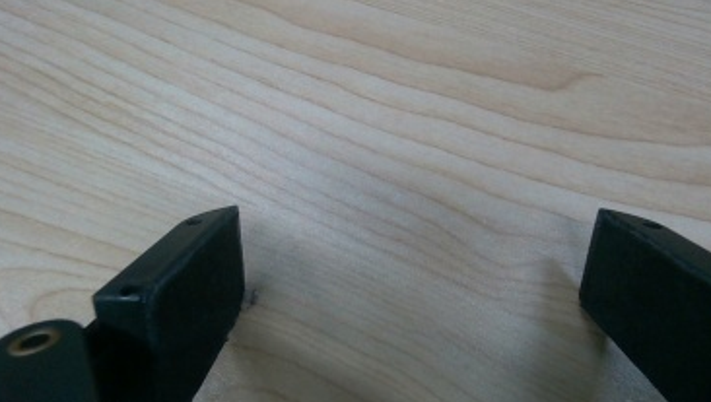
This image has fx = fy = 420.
Based on this photo, what's the distance between the surface at column 486, row 395 and the surface at column 393, row 76? Tell me briefly.
Around 0.094 m, point to point.
Based on this photo, what's the distance between the surface at column 135, row 253 and the surface at column 362, row 65? Tell me briefly.
Around 0.086 m, point to point.
Based on this photo, what's the distance between the surface at column 381, row 92 and the surface at column 455, row 387? Tell me briefly.
Around 0.085 m, point to point.
Depth check: which is nearer the camera, the surface at column 486, row 395 or the surface at column 393, row 76? Tell me briefly.
The surface at column 486, row 395 sits closer.
When you look at this picture and think about how far things are from the camera, which would you say is nearer, the surface at column 381, row 92 or the surface at column 455, row 387? Tell me briefly.
The surface at column 455, row 387 is in front.
